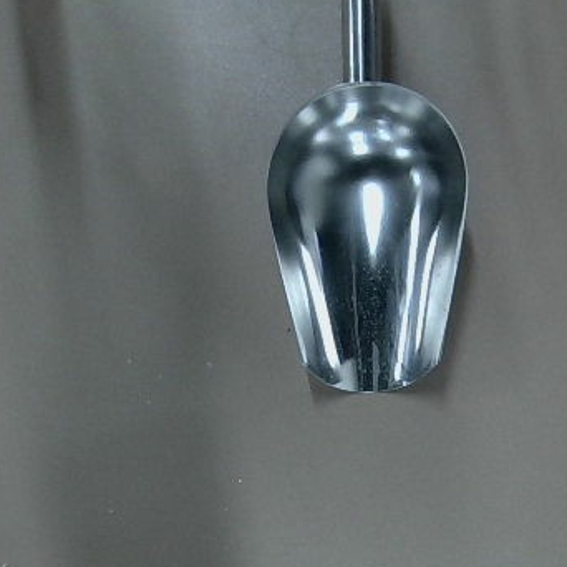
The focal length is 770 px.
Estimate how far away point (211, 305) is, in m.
0.409
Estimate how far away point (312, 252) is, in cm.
37.7
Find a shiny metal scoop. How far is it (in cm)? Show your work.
Position in the image: (368, 166)
Edges: (269, 192), (465, 192)
Apparent span = 465 - 269 = 196 px
Real span ~ 9.4 cm
Distance = focal length * real span / apparent span = 770 * 9.4 / 196 = 36.9 cm
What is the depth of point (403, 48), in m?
0.410
